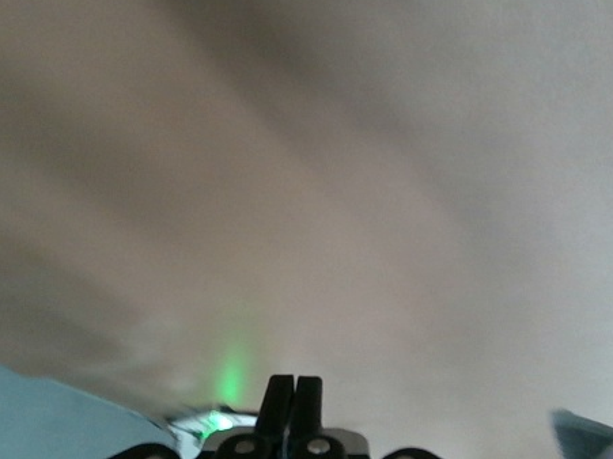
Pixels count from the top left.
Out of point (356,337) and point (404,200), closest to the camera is point (404,200).
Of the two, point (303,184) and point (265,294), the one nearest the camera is point (303,184).
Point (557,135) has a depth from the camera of 412 mm.
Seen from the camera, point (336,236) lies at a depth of 537 mm.
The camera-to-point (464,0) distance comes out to 324 mm.
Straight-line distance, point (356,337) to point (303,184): 328 mm.
